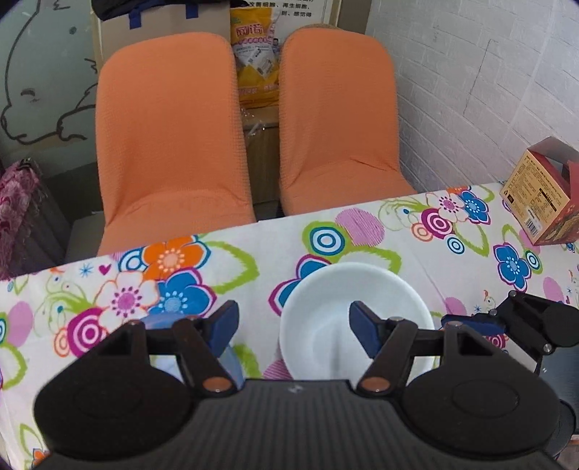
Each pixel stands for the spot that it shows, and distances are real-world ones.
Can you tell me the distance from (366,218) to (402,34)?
86.1cm

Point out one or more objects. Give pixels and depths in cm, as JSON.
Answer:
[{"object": "bench", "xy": [253, 246], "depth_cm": 26.4}]

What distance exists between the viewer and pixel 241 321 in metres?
0.215

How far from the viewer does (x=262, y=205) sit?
1053 millimetres

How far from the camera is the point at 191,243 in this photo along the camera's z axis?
0.257 meters

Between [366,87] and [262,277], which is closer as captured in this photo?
[262,277]

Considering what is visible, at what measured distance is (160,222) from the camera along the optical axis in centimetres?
56.9

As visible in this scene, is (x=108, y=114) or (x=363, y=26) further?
(x=363, y=26)

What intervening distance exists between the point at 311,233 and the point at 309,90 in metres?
0.476

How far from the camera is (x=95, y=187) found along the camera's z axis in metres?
1.030

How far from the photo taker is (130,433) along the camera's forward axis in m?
0.037

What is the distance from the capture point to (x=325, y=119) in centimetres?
65.0

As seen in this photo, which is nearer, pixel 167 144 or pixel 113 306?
pixel 113 306

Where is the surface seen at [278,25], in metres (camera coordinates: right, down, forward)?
(-0.078, -0.817, 0.780)

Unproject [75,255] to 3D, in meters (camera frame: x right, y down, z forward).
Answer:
(-1.077, 0.076, 0.965)

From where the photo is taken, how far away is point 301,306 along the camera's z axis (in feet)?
0.618

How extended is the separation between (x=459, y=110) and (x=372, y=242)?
63.7 centimetres

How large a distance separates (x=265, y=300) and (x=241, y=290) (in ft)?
0.076
